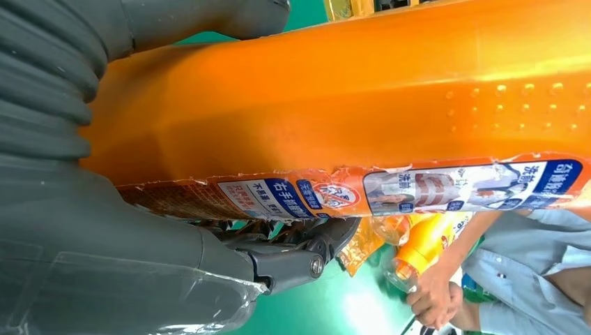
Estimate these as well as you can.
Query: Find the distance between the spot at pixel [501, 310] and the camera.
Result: Approx. 63.8 centimeters.
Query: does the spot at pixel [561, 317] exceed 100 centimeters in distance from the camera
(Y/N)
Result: N.
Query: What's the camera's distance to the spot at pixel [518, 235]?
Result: Approx. 60.2 centimeters.
